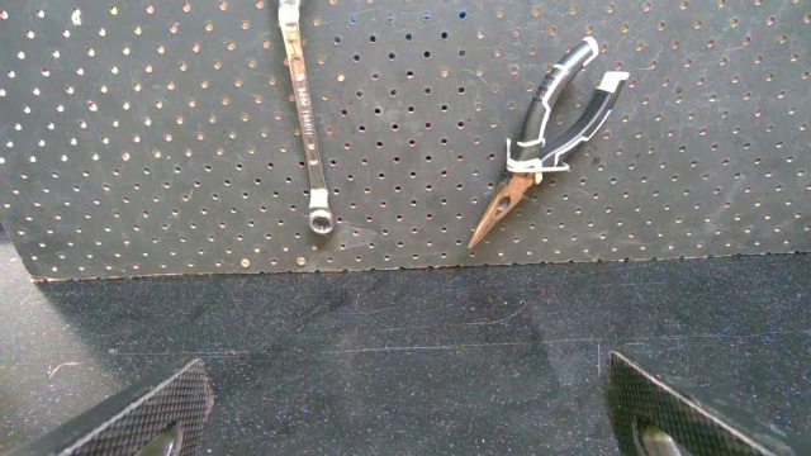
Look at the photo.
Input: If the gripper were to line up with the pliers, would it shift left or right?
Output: right
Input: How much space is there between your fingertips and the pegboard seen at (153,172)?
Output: 328 millimeters
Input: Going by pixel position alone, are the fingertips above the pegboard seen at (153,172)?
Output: no
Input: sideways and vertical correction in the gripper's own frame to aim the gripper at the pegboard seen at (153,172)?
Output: left by 219 millimeters / down by 36 millimeters
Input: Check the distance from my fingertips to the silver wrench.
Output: 264 millimeters
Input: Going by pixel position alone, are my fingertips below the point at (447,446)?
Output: no
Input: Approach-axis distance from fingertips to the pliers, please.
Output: 225 millimeters
